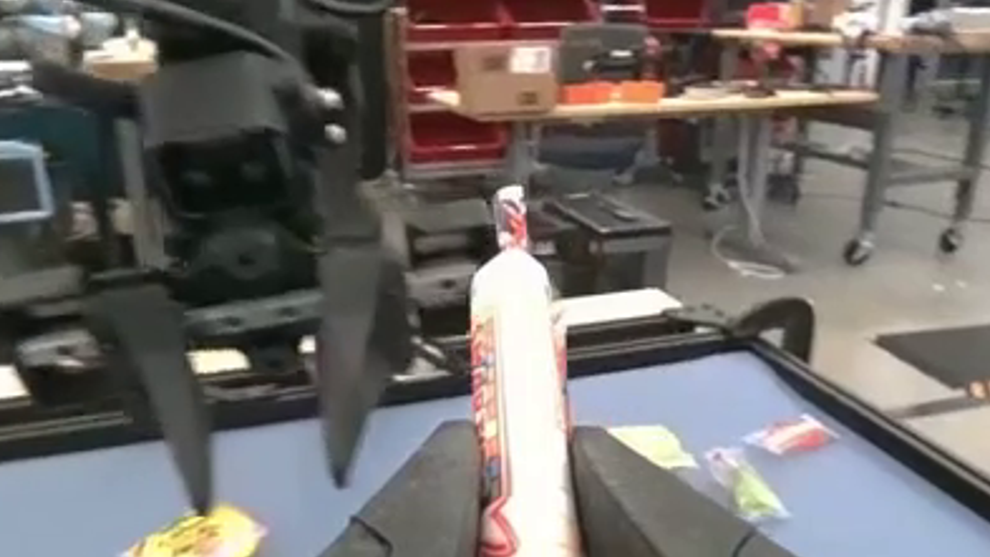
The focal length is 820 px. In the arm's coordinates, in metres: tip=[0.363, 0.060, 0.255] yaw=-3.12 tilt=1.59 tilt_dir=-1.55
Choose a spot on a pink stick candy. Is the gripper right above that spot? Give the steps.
Pink stick candy: pixel (510, 457)
Where the gripper would land: (531, 448)
Error right in the image ≈ -0.003 m
Error up in the image ≈ -0.011 m
Image right, in the arm's axes = (cos(yaw), sin(yaw)) = (cos(-3.12), sin(-3.12)) = (-1.000, -0.022)
Image up, in the arm's axes = (-sin(yaw), cos(yaw)) = (0.022, -1.000)
Move = error right · image right + error up · image up = -0.003 · (-1.000, -0.022) + (-0.011) · (0.022, -1.000) = (0.003, 0.011) m
New position = tip + move = (0.363, 0.060) + (0.003, 0.011) = (0.366, 0.071) m
Distance to move = √(0.003² + 0.011²) = 0.011 m
Lined up (within 0.02 m)? 0.011 < 0.02, so yes
